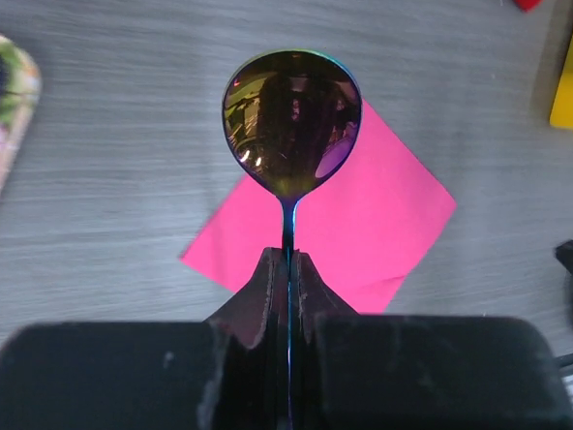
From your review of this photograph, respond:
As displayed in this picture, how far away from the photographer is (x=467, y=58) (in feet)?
1.147

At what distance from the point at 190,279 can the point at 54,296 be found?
0.098 meters

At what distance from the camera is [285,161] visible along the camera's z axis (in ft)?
0.401

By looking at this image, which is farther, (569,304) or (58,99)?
(569,304)

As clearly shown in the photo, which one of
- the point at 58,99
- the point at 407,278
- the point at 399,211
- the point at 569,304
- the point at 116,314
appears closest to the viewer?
the point at 58,99

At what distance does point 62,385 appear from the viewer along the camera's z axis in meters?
0.031

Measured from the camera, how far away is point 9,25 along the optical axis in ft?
0.759

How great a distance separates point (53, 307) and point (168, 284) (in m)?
0.083

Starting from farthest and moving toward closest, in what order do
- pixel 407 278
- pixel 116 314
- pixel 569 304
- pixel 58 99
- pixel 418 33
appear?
pixel 569 304 > pixel 407 278 > pixel 418 33 > pixel 116 314 > pixel 58 99

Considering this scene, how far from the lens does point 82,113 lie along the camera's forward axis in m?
0.257

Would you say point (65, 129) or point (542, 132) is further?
point (542, 132)

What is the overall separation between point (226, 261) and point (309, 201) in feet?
0.287

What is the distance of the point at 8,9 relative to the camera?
22.9 cm

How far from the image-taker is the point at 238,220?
31.6cm

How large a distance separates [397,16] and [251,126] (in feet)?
0.859

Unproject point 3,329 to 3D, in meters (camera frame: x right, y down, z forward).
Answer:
(-0.205, 0.083, 0.278)

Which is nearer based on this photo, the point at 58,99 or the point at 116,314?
the point at 58,99

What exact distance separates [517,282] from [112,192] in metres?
0.468

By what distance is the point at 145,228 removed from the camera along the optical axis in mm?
293

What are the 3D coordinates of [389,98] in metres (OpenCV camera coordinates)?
(0.091, -0.103, 0.333)

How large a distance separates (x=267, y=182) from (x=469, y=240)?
361 mm

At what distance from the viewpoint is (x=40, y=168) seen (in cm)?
25.8

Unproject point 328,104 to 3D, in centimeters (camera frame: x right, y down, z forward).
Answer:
(1.3, -3.4, 11.6)
